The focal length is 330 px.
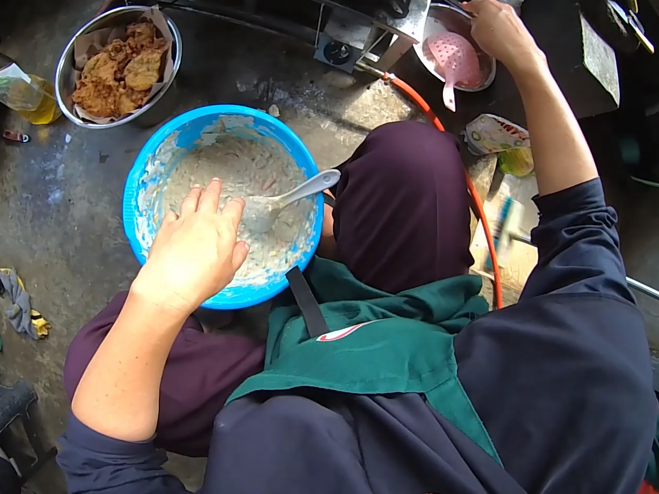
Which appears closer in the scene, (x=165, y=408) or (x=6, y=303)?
(x=165, y=408)

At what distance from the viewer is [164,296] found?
0.729 ft

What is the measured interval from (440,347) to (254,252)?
1.215ft

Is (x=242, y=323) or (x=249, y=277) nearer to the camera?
(x=249, y=277)

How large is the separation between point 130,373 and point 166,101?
65.4cm

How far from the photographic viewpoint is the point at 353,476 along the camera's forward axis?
0.14m

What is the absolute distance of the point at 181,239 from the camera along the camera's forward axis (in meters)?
0.26

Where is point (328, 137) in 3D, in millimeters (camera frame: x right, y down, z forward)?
(0, -248, 710)

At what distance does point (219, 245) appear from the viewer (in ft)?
0.89

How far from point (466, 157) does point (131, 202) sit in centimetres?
78.8

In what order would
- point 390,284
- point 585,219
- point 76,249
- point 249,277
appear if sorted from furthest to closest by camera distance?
point 76,249 > point 249,277 > point 390,284 > point 585,219

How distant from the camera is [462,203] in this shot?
34.6 centimetres

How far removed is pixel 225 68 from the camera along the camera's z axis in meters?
0.64

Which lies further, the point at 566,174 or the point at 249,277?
the point at 249,277

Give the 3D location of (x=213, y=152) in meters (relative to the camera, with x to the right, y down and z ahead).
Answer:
(-0.191, -0.158, 0.499)

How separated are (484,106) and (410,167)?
0.60 m

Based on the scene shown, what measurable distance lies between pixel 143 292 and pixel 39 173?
0.71 meters

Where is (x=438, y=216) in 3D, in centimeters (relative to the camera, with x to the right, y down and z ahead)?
(11.4, -3.0, 32.3)

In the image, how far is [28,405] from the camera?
562mm

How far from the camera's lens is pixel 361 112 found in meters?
0.72

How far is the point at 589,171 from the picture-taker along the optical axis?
0.811ft

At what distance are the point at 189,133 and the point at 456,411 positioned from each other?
48.3 centimetres

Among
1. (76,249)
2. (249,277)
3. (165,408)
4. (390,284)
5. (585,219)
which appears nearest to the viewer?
(585,219)
